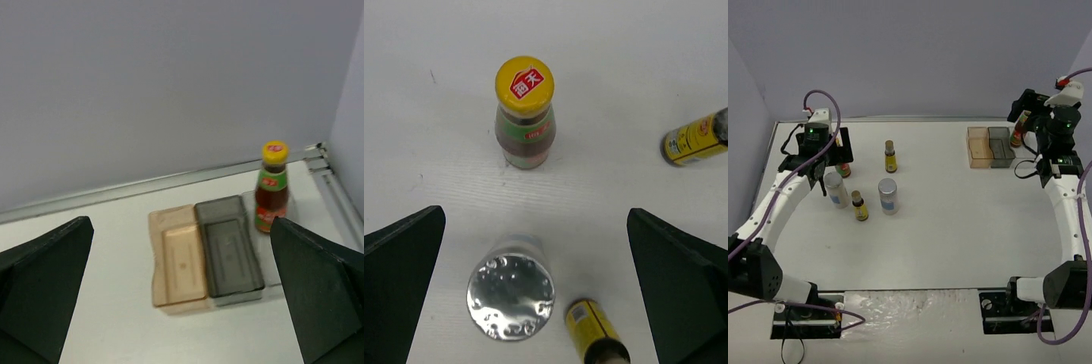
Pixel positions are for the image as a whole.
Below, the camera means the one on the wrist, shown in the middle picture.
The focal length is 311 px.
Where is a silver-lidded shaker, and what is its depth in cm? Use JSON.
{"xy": [510, 297], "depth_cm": 19.3}
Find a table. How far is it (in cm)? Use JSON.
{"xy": [376, 102], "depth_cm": 34.8}
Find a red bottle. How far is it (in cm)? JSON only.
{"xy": [525, 134], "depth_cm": 21.5}
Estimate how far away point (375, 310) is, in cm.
9.2
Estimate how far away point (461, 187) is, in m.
0.345
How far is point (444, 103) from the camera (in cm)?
35.3
